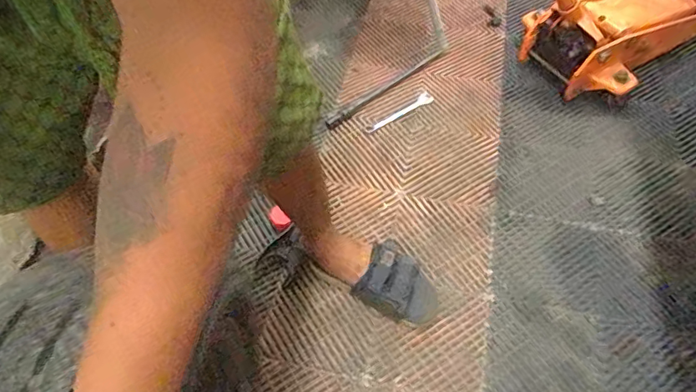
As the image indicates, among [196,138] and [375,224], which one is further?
[375,224]

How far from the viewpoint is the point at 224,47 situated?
21.9 cm

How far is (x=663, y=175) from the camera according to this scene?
1091mm

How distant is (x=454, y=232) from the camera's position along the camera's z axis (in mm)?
1031

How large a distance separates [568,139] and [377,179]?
0.467 m

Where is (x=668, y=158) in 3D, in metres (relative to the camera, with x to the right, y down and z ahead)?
(0.732, -0.085, 1.124)

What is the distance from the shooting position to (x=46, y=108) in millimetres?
534

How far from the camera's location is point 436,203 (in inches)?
42.17

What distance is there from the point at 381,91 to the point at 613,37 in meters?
0.568

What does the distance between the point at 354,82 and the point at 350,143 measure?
8.63 inches

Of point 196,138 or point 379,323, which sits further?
point 379,323

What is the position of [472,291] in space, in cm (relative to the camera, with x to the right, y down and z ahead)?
(24.3, 18.6, 95.6)

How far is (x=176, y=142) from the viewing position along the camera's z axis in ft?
0.743

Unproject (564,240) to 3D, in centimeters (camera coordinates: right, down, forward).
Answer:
(44.6, 9.2, 101.3)

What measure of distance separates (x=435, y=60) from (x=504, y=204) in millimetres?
482

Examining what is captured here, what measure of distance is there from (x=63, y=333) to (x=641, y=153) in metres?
1.206

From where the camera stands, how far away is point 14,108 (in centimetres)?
51.8

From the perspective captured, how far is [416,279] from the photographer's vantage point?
3.119 feet

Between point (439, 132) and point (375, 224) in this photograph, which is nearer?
point (375, 224)

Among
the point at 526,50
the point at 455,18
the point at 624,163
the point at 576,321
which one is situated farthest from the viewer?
the point at 455,18

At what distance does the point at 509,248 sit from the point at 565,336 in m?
0.195

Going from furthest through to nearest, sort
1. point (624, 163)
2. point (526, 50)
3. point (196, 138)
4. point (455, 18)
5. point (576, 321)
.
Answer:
point (455, 18)
point (526, 50)
point (624, 163)
point (576, 321)
point (196, 138)

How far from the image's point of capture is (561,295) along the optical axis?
947 millimetres
